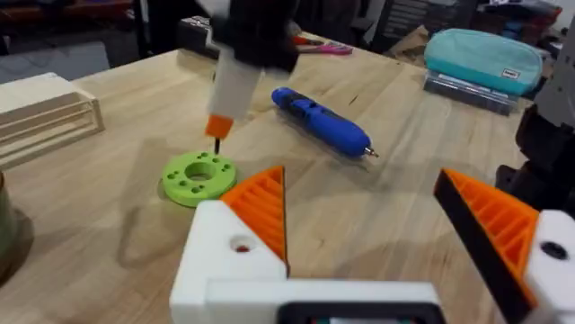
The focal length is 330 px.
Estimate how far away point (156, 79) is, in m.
0.62
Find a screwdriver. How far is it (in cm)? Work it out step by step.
Pixel: (340, 133)
Endpoints: (318, 136), (334, 112)
Size in pixels = √((334 − 318)² + (136 − 112)²) = 29 px
Physical size ≈ 4.5 cm
Depth = focal length × physical size / size in pixels = 330 × 4.5 / 29 = 51.2 cm
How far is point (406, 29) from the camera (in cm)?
168.5
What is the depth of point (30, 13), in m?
1.14
